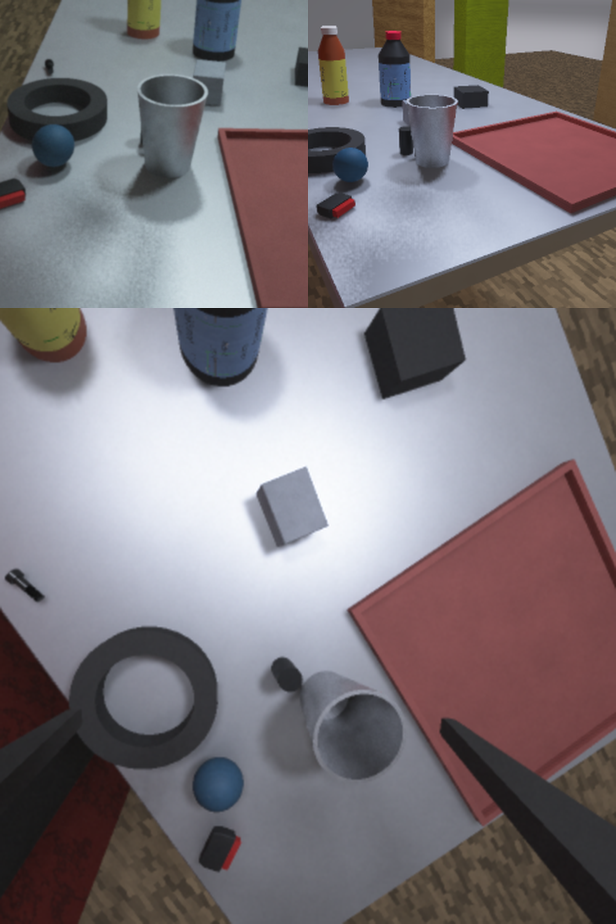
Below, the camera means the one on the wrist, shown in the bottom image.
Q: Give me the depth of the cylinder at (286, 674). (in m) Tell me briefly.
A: Roughly 0.303 metres.
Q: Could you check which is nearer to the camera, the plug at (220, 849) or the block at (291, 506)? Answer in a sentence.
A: That's the block.
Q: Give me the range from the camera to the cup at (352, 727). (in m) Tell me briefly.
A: Somewhere near 0.331 metres.
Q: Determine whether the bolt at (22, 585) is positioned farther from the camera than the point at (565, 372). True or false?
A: False.
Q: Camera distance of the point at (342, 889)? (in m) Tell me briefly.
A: 0.383 metres.
